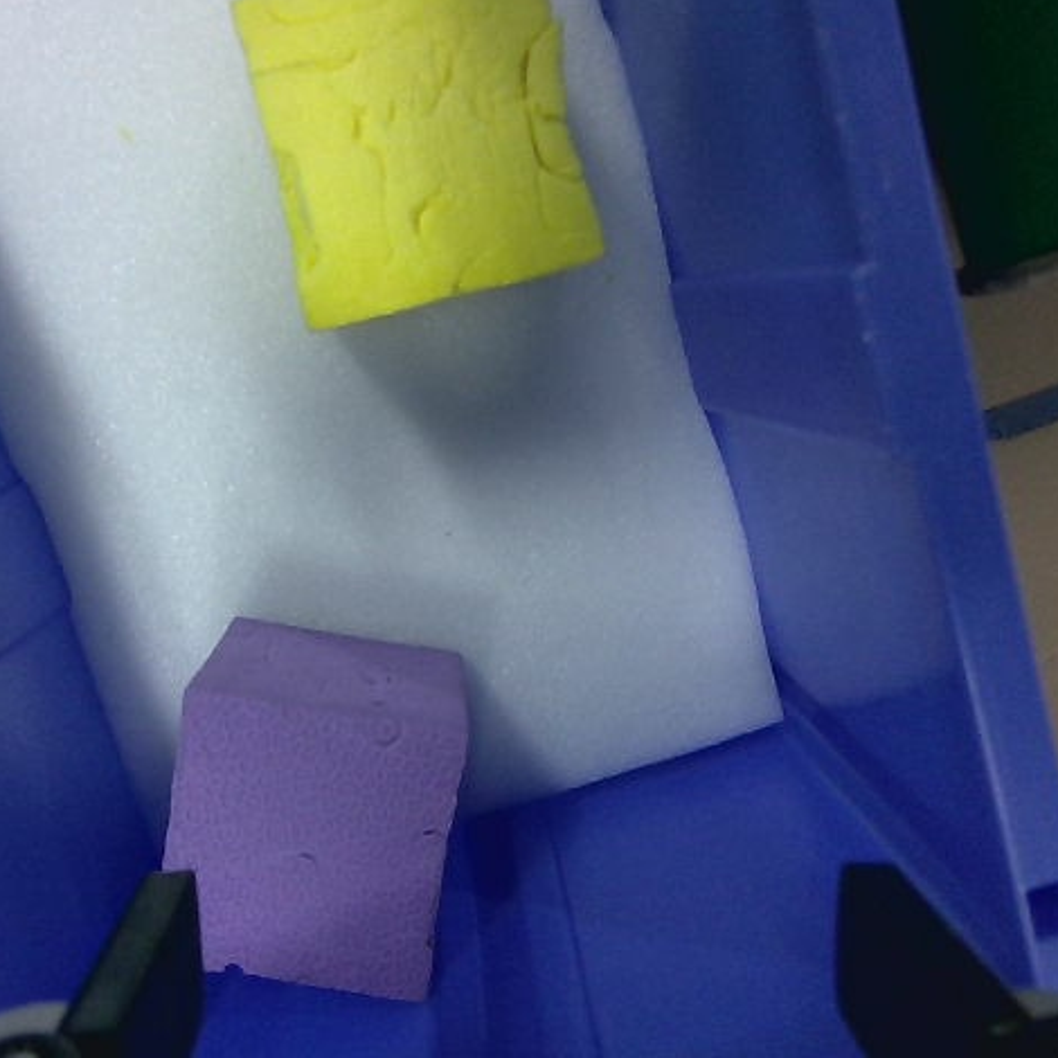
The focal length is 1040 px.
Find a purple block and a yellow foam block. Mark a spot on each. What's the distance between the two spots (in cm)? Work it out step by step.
Purple block: at (325, 741), depth ~ 21.9 cm
Yellow foam block: at (410, 91), depth ~ 18.7 cm
Gap across the image ~ 12.5 cm
Depth gap = 21.9 - 18.7 = 3.2 cm
Total distance = sqrt(gap across the image**2 + depth gap**2) = sqrt(12.5**2 + 3.2**2) = 12.9 cm
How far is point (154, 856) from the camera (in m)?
0.27
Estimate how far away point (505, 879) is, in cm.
25.8
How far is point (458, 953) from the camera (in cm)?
23.8
